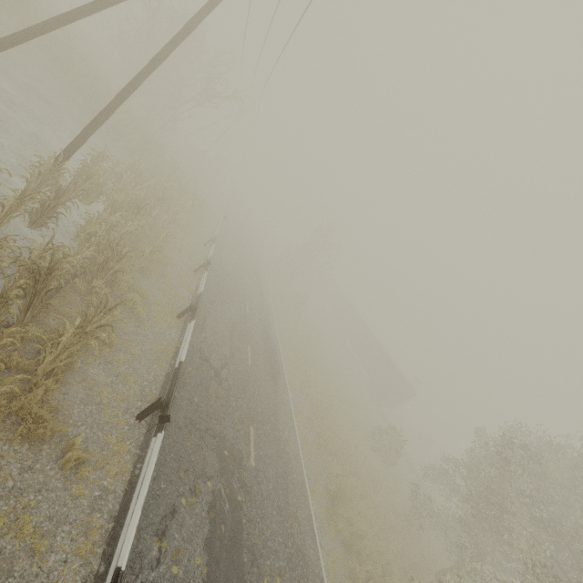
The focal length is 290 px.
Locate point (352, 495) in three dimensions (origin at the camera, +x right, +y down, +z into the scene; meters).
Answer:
(3.07, 10.30, 14.75)

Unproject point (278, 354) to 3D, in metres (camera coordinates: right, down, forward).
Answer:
(-0.85, 4.10, 18.86)

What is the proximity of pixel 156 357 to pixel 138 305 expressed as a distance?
178 centimetres

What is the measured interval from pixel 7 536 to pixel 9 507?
382 mm

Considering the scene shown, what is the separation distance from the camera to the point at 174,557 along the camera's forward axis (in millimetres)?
5824

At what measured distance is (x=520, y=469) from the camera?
11.9 meters

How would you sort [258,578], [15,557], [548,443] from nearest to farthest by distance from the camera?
[15,557], [258,578], [548,443]

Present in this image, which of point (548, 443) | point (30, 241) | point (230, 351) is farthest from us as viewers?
point (548, 443)

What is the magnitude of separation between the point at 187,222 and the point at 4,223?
13.5 m

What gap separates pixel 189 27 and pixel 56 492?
12311 millimetres

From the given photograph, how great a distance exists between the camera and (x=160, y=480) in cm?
668

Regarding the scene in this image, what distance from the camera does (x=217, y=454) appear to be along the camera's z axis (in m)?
8.59

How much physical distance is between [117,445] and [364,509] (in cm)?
1380

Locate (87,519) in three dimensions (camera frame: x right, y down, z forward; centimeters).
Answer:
(-363, 406, 519)

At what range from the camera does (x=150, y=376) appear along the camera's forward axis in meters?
8.66

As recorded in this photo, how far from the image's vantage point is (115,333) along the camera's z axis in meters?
8.56

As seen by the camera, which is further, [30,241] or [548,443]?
[548,443]

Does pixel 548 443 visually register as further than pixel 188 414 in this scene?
Yes

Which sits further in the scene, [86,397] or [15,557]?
[86,397]

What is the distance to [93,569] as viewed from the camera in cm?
485

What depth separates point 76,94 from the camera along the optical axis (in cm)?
1911
